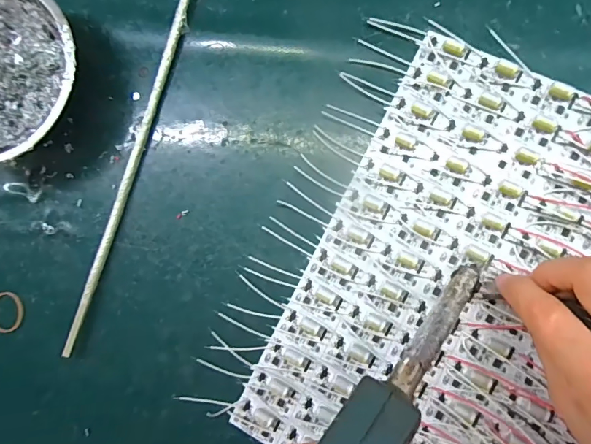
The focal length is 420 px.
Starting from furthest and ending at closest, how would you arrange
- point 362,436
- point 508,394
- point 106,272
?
point 106,272 → point 508,394 → point 362,436

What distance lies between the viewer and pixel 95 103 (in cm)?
30.7

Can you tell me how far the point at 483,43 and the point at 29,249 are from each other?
1.134 feet

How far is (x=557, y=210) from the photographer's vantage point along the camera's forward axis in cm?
25.1

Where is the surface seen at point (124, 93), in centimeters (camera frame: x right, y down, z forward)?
(-12.5, -9.4, 30.5)

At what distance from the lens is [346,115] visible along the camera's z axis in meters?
0.279

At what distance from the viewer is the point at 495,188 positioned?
0.862 feet

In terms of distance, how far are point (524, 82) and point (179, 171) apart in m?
0.235

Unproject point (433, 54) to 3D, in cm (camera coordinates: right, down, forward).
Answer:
(8.9, -10.9, 27.2)

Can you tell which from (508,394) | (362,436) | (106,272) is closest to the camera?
(362,436)

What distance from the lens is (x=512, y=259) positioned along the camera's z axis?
0.258 metres

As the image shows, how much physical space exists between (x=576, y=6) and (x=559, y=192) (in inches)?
4.62

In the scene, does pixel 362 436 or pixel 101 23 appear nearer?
pixel 362 436

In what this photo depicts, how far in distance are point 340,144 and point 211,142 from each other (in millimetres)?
90

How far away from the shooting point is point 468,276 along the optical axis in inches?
8.53

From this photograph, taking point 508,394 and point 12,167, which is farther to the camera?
point 12,167

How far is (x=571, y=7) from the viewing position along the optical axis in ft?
0.859

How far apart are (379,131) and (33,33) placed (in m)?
0.262

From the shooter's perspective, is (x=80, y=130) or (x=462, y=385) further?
(x=80, y=130)

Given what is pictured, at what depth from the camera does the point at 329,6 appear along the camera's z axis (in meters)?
0.282

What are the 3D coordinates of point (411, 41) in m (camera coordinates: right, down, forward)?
(0.076, -0.118, 0.275)

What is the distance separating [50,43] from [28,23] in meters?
0.023

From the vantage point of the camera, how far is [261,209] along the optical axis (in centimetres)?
28.2
